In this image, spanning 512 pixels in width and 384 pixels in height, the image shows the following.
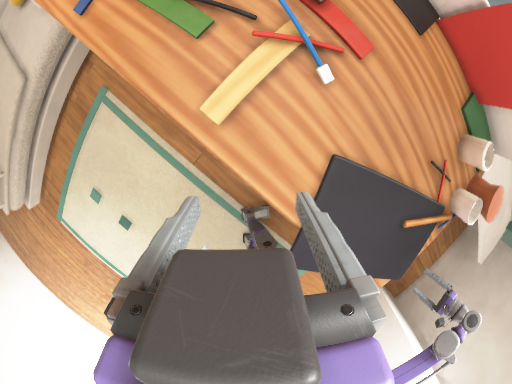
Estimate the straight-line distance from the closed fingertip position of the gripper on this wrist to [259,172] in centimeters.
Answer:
23.9

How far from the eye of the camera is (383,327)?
3.639 ft

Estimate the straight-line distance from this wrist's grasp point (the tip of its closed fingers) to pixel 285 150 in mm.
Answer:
244

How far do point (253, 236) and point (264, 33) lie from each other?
86.8 cm

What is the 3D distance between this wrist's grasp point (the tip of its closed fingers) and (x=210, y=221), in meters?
1.186

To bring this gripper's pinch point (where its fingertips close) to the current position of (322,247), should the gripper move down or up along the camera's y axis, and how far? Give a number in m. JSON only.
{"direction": "down", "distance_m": 0.019}

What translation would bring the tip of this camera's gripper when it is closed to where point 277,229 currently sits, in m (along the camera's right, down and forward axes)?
(0.152, 0.243, 1.180)

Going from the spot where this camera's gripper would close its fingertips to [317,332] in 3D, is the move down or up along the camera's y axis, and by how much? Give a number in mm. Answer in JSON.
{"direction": "down", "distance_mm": 30}

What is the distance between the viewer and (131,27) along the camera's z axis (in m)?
0.269

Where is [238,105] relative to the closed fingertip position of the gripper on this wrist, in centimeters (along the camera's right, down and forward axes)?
(-2.5, -16.9, 18.3)

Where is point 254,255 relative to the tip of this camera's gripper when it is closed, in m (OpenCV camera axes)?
(0.007, 0.006, -0.121)

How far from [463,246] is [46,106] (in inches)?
157.61

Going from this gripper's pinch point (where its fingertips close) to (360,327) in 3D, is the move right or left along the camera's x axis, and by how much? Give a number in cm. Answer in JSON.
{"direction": "right", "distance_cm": 3.7}

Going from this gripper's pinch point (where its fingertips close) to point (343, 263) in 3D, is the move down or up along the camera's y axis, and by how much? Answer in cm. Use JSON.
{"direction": "down", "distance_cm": 2.3}

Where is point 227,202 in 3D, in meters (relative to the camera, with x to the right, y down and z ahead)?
(-0.176, 0.065, 1.245)

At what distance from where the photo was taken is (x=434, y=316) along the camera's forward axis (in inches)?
48.47

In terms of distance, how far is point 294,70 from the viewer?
0.326m

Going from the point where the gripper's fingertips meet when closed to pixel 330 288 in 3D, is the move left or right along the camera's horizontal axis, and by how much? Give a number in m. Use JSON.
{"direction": "right", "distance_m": 0.042}

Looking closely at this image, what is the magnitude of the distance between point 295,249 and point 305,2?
0.536 meters

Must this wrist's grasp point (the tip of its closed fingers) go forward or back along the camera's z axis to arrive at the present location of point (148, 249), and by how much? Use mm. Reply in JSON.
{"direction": "back", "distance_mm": 72}
